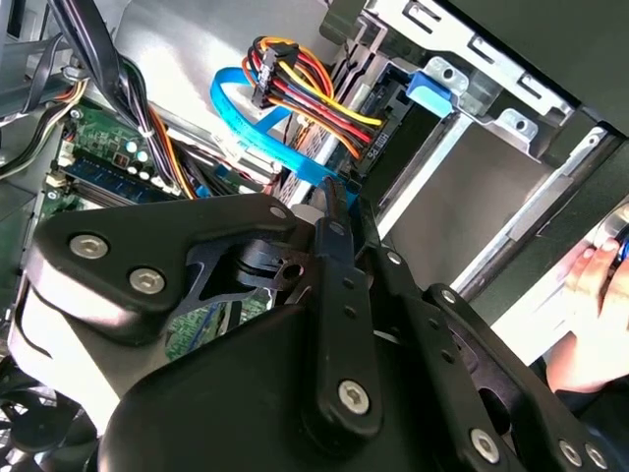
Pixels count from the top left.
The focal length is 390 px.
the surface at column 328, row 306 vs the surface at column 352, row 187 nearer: The surface at column 328, row 306
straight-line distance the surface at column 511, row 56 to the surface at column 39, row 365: 15 cm
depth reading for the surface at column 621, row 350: 36 cm
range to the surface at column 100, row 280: 7 cm
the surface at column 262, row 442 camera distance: 6 cm
